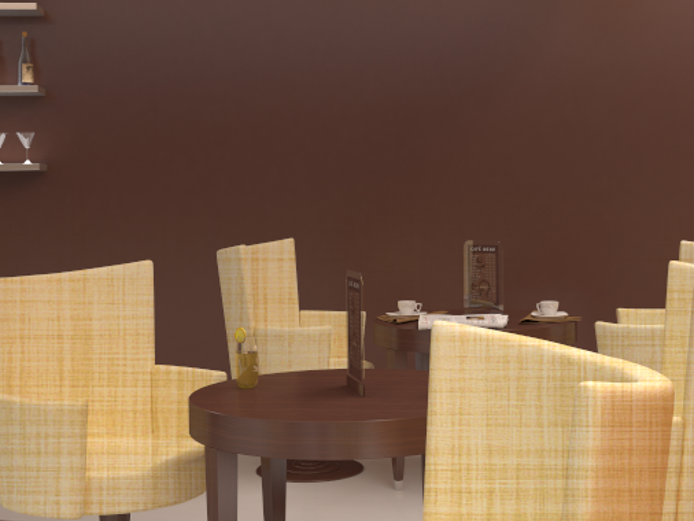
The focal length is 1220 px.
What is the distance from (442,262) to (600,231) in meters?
0.88

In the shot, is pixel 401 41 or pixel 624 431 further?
pixel 401 41

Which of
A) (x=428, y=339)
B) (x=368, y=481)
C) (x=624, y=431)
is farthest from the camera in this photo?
(x=368, y=481)

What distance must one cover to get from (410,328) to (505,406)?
2966mm

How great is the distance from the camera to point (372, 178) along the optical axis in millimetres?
6764

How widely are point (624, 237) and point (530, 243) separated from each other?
20.0 inches

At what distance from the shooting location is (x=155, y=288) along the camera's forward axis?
6.93 meters

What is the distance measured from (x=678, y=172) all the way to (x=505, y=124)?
0.96 metres

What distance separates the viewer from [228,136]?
6.86 m

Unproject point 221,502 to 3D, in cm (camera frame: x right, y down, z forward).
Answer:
(-32, 62, 314)

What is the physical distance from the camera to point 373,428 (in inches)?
117

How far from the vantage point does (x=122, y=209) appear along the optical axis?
6.90 m

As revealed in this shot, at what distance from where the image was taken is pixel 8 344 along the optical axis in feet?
12.3

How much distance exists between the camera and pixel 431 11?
21.8 feet

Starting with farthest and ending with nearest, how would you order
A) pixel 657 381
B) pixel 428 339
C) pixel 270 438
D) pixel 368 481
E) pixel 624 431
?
pixel 368 481, pixel 428 339, pixel 270 438, pixel 657 381, pixel 624 431

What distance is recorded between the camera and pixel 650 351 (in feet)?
16.1

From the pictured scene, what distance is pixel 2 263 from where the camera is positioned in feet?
22.6

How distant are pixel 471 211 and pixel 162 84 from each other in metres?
1.88

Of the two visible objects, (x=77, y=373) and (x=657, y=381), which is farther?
(x=77, y=373)

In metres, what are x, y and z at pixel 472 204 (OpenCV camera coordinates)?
(0.69, -0.31, 6.66)

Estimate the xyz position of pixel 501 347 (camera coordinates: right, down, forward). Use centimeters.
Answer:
(25, 14, 196)

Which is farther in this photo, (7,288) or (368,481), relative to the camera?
(368,481)

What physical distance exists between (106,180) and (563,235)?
8.42 ft
